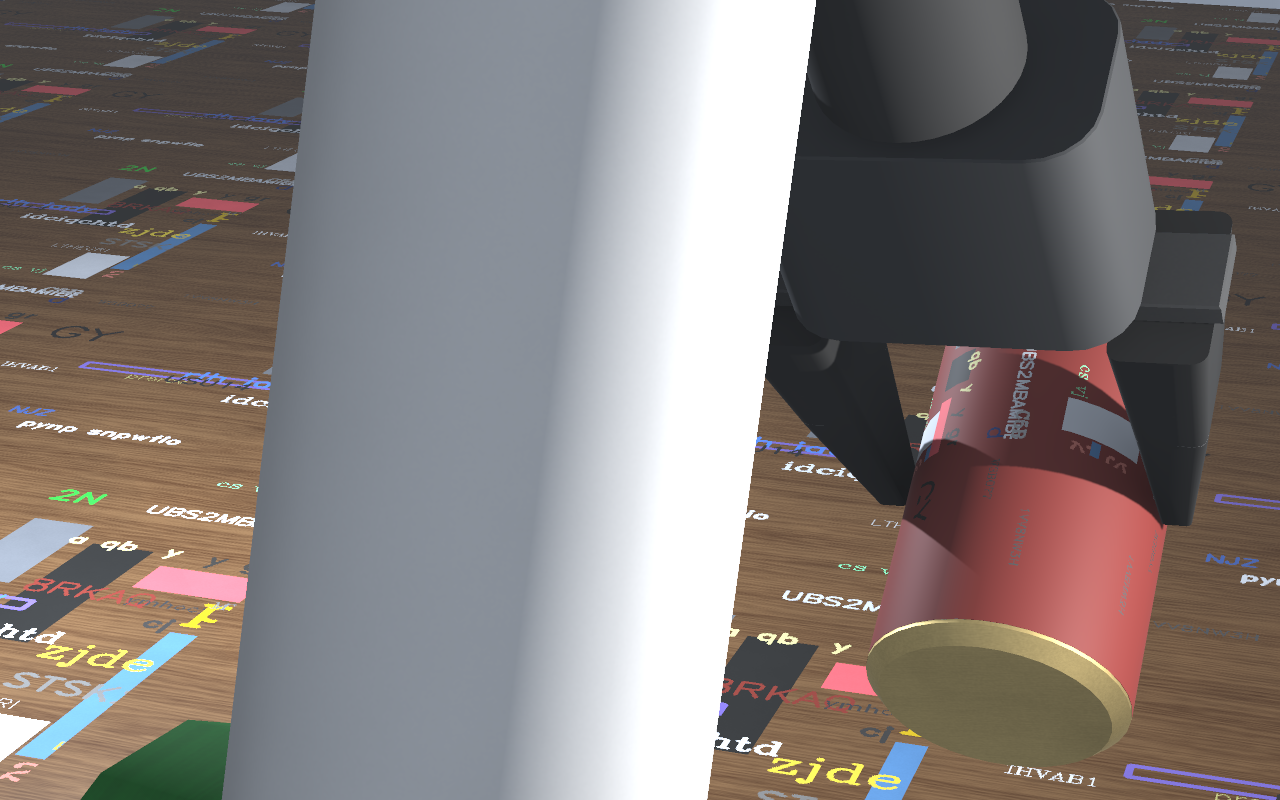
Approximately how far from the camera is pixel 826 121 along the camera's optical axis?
534 mm

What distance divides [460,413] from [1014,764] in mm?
313

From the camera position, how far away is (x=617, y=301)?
14.67 inches

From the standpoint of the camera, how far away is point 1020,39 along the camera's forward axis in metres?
0.519

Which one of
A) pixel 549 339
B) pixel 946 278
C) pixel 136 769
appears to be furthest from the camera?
pixel 946 278

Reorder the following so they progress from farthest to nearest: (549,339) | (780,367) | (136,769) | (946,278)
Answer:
1. (780,367)
2. (946,278)
3. (136,769)
4. (549,339)

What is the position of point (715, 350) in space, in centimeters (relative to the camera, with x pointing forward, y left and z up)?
(38.5, -1.1, 0.7)

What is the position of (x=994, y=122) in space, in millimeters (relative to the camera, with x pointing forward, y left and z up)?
(521, -73, 57)

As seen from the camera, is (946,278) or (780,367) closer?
(946,278)

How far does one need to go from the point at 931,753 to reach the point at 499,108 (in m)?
0.651

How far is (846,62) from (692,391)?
144 mm

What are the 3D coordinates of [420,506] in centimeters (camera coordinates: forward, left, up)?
(37.4, 3.2, -1.6)

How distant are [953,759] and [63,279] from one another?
0.823 m

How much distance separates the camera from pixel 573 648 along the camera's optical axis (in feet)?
1.239

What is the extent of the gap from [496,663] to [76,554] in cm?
82.5

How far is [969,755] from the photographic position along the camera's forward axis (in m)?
0.648

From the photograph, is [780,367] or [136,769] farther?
[780,367]

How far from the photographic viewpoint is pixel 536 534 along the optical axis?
37.3 cm

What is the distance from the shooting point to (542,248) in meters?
0.368

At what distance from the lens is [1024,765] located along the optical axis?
644 mm

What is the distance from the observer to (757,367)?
0.400m

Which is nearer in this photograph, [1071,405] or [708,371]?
[708,371]

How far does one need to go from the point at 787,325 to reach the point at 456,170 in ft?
0.769
